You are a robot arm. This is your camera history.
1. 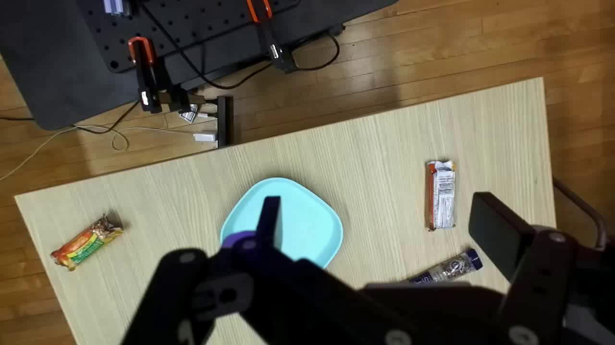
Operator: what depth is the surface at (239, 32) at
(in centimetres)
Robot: 52.5
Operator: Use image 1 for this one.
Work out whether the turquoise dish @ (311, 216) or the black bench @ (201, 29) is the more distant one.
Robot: turquoise dish
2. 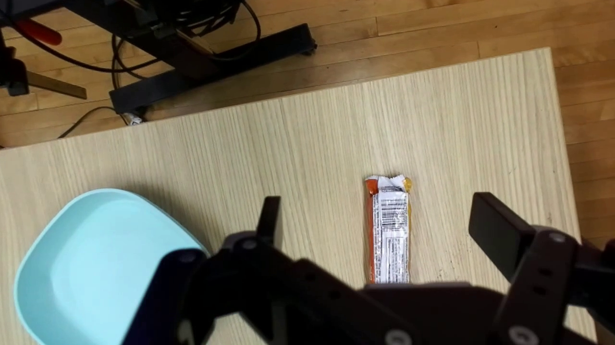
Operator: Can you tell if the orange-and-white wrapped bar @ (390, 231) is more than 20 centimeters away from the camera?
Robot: Yes.
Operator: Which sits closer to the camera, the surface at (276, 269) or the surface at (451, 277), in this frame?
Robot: surface at (276, 269)
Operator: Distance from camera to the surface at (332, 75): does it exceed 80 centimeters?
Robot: Yes.
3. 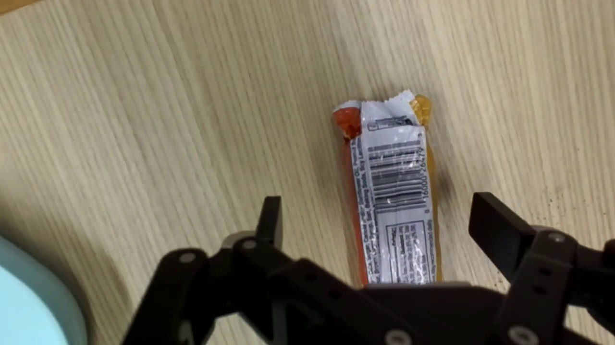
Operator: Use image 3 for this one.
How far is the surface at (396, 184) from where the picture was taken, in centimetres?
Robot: 16.2
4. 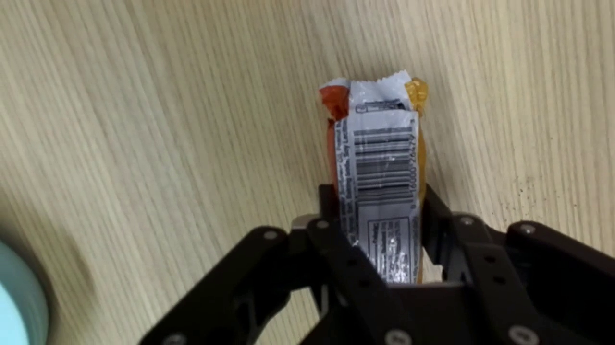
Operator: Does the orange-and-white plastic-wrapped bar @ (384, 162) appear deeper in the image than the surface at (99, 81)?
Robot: No.
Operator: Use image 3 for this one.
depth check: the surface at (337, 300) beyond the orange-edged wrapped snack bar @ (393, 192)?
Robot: No.
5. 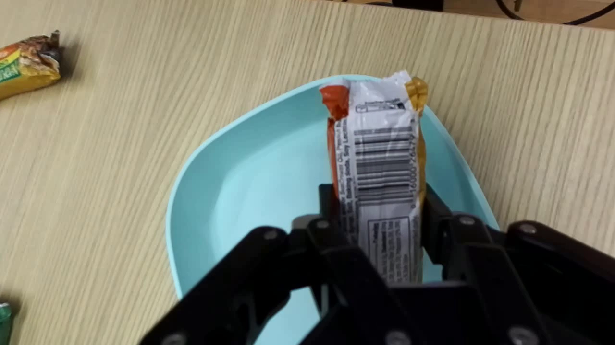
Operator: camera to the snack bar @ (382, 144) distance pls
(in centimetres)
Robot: 14.2
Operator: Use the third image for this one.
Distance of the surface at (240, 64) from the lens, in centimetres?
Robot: 18.3
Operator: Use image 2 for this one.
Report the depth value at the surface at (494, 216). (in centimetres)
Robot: 13.7
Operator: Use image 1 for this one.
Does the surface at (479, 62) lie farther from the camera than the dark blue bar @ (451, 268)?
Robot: Yes.
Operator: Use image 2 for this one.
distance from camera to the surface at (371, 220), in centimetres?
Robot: 35.2
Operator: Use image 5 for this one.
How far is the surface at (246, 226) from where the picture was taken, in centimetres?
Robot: 24.3
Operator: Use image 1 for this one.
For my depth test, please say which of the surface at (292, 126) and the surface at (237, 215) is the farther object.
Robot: surface at (292, 126)
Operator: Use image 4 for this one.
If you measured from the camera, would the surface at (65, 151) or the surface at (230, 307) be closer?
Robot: surface at (230, 307)
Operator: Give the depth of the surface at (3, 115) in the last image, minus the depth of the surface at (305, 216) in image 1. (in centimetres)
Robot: -27.4
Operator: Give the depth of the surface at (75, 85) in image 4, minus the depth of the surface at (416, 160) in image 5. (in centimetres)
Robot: 4.0
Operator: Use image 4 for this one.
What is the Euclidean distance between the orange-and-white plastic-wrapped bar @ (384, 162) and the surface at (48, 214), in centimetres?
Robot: 18.8
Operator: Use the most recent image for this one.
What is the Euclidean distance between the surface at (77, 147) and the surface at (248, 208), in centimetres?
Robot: 17.6
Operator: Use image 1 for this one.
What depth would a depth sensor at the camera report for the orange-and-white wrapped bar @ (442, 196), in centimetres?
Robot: 58.6
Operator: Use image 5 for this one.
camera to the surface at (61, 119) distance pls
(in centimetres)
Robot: 31.5
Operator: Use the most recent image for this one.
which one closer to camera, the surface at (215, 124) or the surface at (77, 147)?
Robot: surface at (215, 124)
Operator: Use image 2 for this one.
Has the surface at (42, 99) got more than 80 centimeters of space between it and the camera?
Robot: Yes.
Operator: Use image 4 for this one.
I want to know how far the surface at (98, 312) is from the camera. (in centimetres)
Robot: 20.8
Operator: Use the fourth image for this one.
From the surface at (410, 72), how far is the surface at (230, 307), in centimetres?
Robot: 13.7
